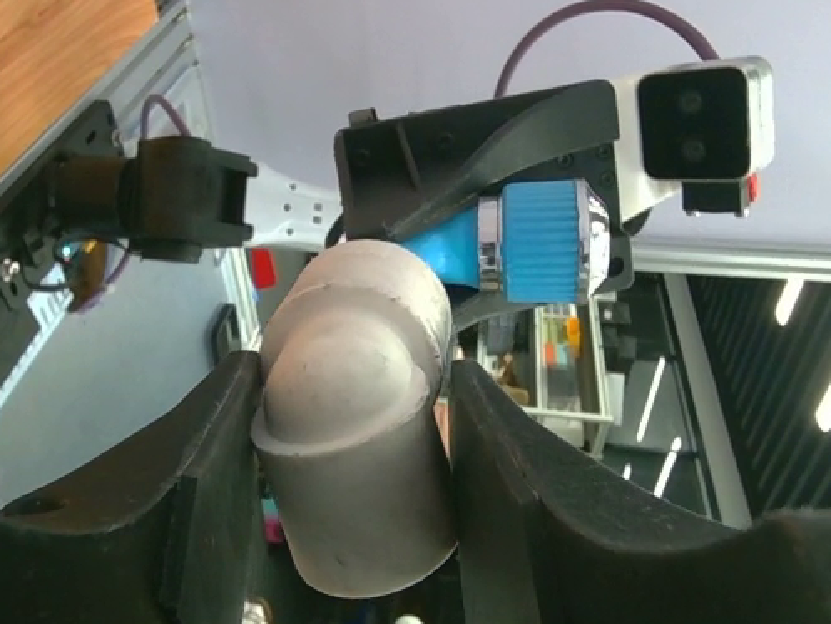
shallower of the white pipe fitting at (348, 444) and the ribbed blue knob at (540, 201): The white pipe fitting.
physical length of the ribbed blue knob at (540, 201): 3.5 cm.
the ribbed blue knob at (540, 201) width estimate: 2.2 cm.
